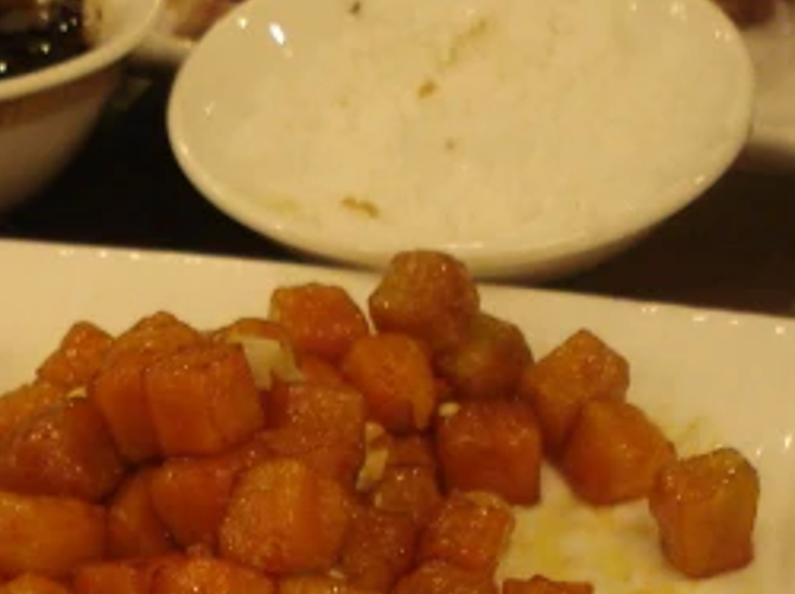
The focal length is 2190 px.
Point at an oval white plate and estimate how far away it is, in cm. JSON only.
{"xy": [462, 103], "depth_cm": 43.9}
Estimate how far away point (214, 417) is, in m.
0.328
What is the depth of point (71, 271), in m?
0.385
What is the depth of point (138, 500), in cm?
33.7
